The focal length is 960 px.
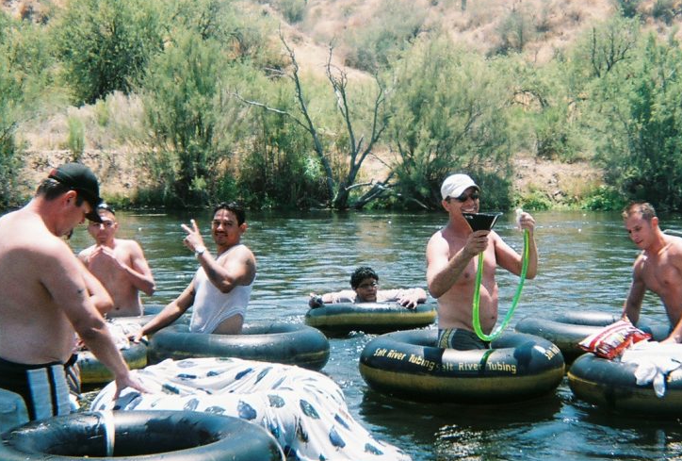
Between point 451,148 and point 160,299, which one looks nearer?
point 160,299

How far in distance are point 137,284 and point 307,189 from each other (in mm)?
26370

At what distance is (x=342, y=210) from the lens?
3418cm

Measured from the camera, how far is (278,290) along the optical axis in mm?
14350

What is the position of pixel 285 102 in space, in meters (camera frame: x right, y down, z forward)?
(-1.95, -4.56, 34.43)

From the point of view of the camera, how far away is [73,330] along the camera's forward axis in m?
5.08

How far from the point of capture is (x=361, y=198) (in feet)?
113

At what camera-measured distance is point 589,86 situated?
135ft

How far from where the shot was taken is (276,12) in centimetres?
6921

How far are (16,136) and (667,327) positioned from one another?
2844cm

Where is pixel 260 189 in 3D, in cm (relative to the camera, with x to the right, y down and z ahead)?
(-291, -147, 3508)

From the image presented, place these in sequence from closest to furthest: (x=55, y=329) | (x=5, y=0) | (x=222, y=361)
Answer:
(x=55, y=329)
(x=222, y=361)
(x=5, y=0)

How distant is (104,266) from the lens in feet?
29.1

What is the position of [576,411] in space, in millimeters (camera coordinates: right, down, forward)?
(1822, 1396, 7376)

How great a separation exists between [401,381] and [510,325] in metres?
3.70

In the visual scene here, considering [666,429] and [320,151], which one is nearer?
[666,429]

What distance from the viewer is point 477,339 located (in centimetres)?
756

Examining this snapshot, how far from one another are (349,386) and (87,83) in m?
35.8

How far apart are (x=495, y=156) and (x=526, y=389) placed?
92.5 ft

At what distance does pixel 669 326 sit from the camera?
26.9ft

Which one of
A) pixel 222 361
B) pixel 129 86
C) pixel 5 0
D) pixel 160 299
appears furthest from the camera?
pixel 5 0

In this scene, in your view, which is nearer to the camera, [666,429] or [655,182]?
[666,429]

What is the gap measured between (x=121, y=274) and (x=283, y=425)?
3.36m
